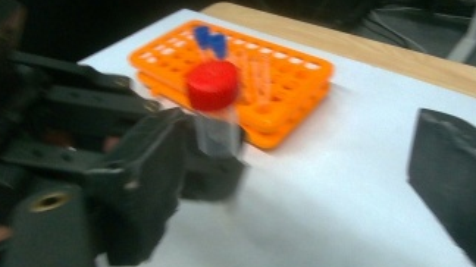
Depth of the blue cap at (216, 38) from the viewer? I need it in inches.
11.5 inches
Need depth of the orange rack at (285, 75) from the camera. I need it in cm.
35.0 centimetres
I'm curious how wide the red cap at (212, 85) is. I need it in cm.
1.7 centimetres
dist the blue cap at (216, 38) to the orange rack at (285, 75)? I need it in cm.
9.2 centimetres
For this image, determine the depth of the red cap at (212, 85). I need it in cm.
11.1 centimetres
